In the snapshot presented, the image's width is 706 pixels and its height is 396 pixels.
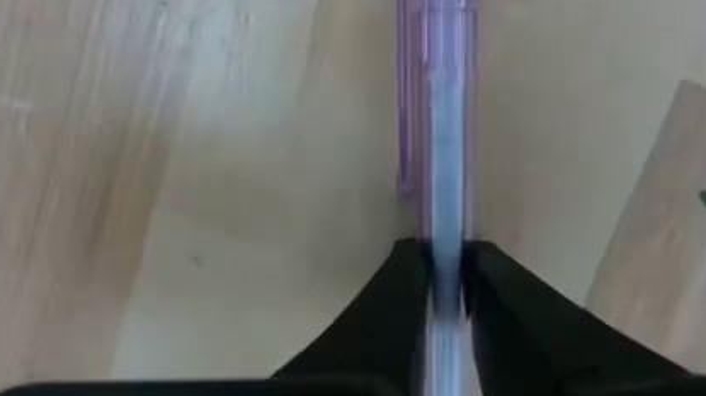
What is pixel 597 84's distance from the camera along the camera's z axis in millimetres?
87

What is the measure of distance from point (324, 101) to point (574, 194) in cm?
4.6

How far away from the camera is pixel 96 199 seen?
92 mm

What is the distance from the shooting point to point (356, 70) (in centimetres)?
8.5

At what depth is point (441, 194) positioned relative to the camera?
91 millimetres

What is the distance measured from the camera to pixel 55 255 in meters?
0.096

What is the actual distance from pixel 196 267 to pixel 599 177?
0.232ft

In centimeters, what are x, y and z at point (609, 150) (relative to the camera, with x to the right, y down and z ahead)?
(4.4, -0.8, 9.1)

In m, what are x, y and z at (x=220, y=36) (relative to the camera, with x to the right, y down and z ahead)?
(-0.020, -0.025, 0.084)

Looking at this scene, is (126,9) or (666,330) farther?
(666,330)

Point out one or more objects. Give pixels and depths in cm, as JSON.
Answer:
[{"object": "purple pen", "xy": [441, 84], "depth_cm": 8.6}]

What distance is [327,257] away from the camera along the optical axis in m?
0.096

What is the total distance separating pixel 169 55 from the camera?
0.085 m

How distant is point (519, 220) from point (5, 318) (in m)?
0.091

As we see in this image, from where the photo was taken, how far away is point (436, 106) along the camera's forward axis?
0.286ft
